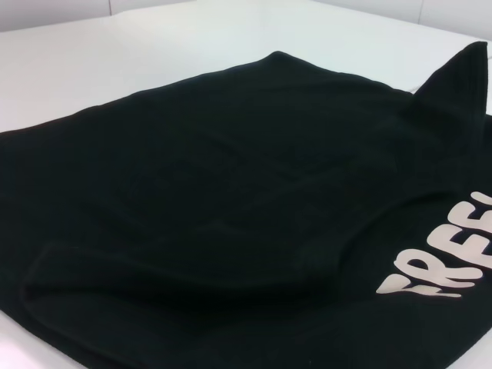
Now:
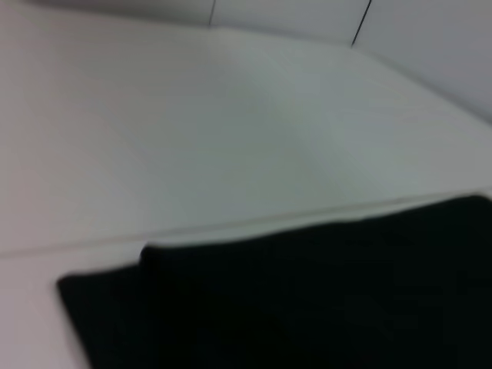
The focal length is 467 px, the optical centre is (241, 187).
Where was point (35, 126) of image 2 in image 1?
out of view
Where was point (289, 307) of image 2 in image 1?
[228, 262]
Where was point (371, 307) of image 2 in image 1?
[320, 234]
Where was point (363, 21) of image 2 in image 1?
out of view
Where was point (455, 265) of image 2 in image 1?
[404, 166]
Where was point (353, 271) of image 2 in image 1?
[295, 205]
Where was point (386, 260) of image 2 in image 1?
[329, 183]
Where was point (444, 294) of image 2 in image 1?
[398, 197]
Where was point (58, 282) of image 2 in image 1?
out of view
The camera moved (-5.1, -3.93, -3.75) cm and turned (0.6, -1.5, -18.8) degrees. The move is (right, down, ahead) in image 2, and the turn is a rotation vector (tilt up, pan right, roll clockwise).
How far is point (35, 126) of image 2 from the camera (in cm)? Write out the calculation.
Same point in image 1: out of view, so can't triangulate
Depth by eye ≈ 44.7 cm
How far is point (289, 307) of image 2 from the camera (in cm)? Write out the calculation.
Same point in image 1: (228, 262)
Lens distortion: small
With the camera's turn undone = (228, 262) rotated by (-0.6, 1.5, 18.8) degrees = (216, 261)
Disparity in x = 216 - 289 = -73 px
Pixels from centre = 216 - 241 = -25 px
Depth = (focal length · move right - pixels from centre · move ahead) / disparity = (467 · (-5.1) - (-25) · (-3.75)) / (-73) = (-2381.7 - 93.75) / (-73) = -2475.45 / (-73) = 33.9 cm
